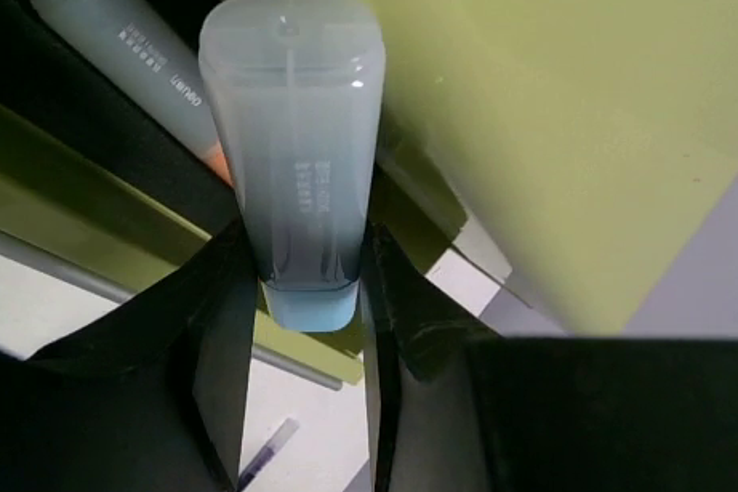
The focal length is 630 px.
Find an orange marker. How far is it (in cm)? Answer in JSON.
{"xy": [128, 45], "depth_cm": 17.9}
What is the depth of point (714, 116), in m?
0.206
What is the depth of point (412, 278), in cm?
10.3
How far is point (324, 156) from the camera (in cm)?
9.9
